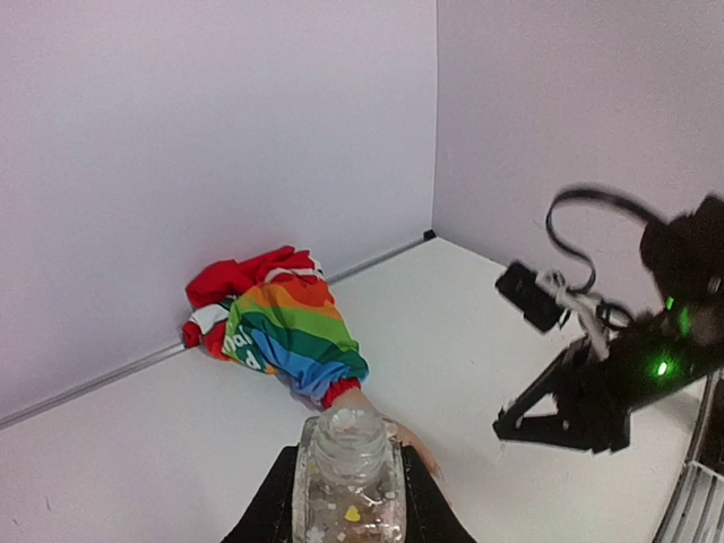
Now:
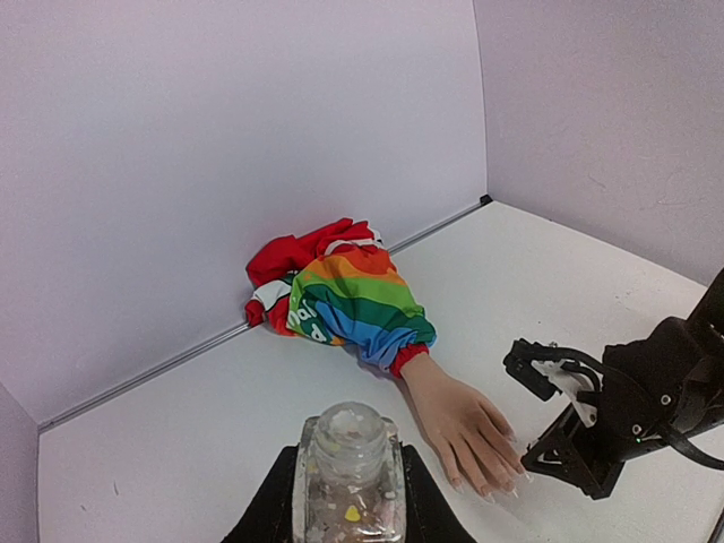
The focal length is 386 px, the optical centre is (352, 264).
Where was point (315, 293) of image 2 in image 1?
[251, 321]
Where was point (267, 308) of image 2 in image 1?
[204, 331]
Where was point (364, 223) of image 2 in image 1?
[306, 252]
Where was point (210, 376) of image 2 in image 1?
[145, 395]
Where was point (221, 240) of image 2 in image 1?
[163, 259]
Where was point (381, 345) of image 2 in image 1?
[314, 378]
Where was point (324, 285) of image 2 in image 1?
[261, 314]
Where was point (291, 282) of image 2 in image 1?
[229, 307]
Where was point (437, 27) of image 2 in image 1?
[398, 62]
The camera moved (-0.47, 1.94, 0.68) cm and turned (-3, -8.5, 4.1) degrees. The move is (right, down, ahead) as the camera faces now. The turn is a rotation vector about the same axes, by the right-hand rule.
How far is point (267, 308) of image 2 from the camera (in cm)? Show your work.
Match in image 1: (204, 331)
Lens distortion: too large to triangulate
Depth by eye ≈ 59.5 cm
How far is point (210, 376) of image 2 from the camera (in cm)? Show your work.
Match in image 1: (145, 395)
Lens distortion: too large to triangulate
Depth by eye ≈ 56.6 cm
